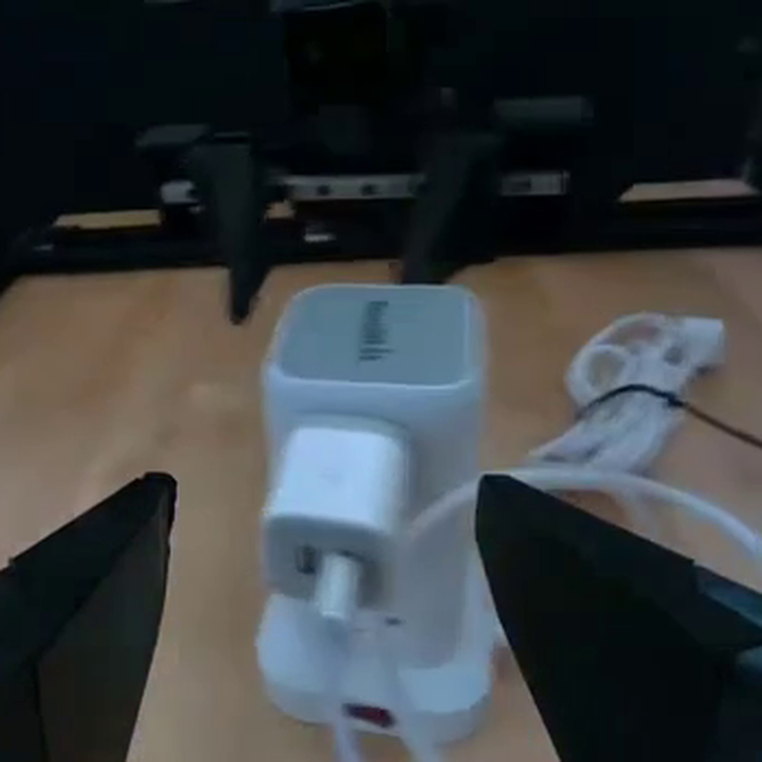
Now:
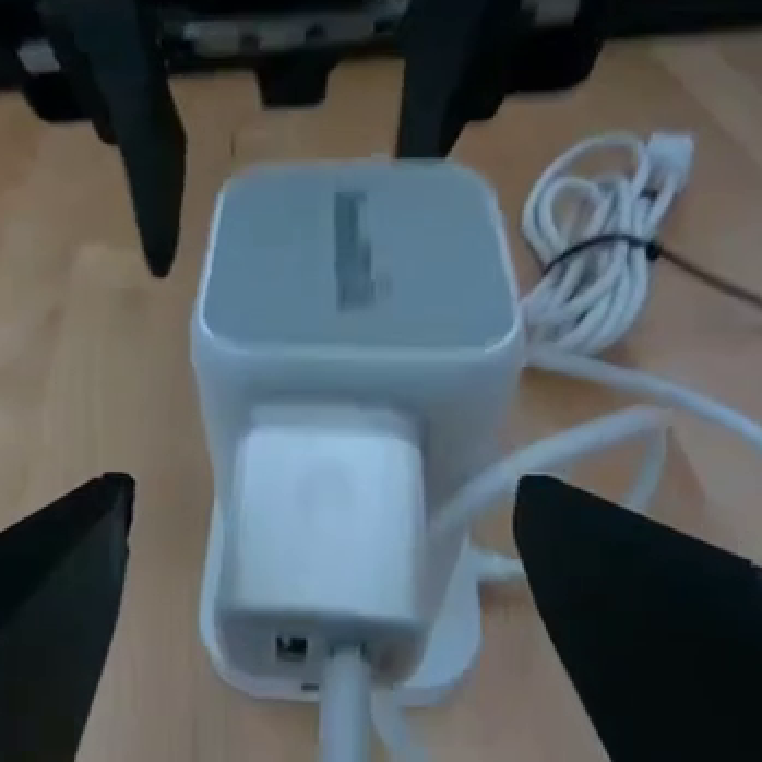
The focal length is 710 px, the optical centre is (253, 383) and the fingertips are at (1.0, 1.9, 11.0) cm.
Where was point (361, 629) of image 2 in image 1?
[351, 536]
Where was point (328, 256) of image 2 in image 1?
[357, 333]
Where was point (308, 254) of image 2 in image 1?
[345, 331]
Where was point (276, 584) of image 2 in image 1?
[300, 508]
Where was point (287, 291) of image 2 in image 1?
[326, 347]
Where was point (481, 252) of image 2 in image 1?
[455, 332]
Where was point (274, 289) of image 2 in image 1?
[317, 346]
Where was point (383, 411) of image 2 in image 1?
[379, 422]
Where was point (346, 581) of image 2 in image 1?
[342, 508]
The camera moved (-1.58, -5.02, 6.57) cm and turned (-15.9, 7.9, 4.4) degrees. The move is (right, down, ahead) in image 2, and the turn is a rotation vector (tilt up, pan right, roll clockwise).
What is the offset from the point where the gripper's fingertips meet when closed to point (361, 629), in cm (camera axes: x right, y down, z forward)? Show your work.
Match in image 1: (351, 536)
Lens distortion: small
Corrected for the turn = (351, 536) rotated by (15.9, -7.9, -4.4) degrees = (255, 332)
Parallax in y = 332 - 629 = -297 px
Pixels from centre = 332 - 383 = -51 px
Depth = (focal length * move down - pixels from centre * move ahead) / parallax = (710 * (-5.02) - (-51) * 6.57) / (-297) = (-3564.2 - (-335.07)) / (-297) = -3229.13 / (-297) = 10.9 cm
Right of the camera = (x - centre x) * depth / focal length = (361 - 253) * 10.9 / 710 = 1.7 cm
Down from the camera = (y - centre y) * depth / focal length = (629 - 383) * 10.9 / 710 = 3.8 cm
Offset = (right, down, depth) - fingertips = (1.7, 3.8, 10.9) - (1.0, 1.9, 11.0) = (0.7, 1.9, -0.1) cm
Between the fingers? maybe
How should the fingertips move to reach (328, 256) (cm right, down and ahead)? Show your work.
Match in image 1: (357, 333)
Lens distortion: small
Corrected for the turn = (357, 333) rotated by (15.9, -7.9, -4.4) degrees = (249, 123)
Parallax in y = 123 - 256 = -133 px
Pixels from centre = 123 - 383 = -260 px
Depth = (focal length * move down - pixels from centre * move ahead) / parallax = (710 * (-5.02) - (-260) * 6.57) / (-133) = (-3564.2 - (-1708.2)) / (-133) = -1856 / (-133) = 14.0 cm
Right of the camera = (x - centre x) * depth / focal length = (328 - 253) * 14.0 / 710 = 1.5 cm
Down from the camera = (y - centre y) * depth / focal length = (256 - 383) * 14.0 / 710 = -2.5 cm
Offset = (right, down, depth) - fingertips = (1.5, -2.5, 14.0) - (1.0, 1.9, 11.0) = (0.5, -4.4, 3.0) cm
Between the fingers? no
